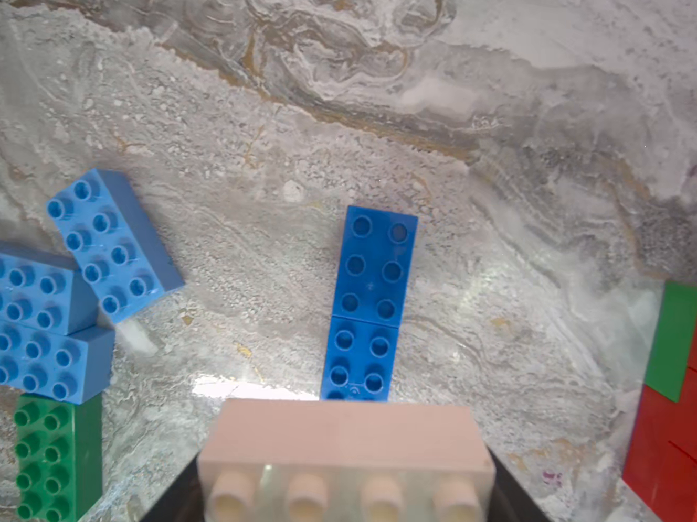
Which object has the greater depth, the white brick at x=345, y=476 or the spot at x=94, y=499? Probably the spot at x=94, y=499.
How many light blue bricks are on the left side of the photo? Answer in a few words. Three light blue bricks.
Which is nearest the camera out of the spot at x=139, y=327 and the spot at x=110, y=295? It's the spot at x=110, y=295.
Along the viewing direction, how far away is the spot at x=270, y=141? Its depth is about 174 millimeters.
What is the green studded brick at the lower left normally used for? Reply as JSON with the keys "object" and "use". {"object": "green studded brick", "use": "joining with other bricks to build toy structures"}
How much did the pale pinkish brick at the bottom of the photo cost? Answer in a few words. Can't tell from the photo.
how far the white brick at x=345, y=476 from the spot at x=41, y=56 They're about 234 millimeters apart.
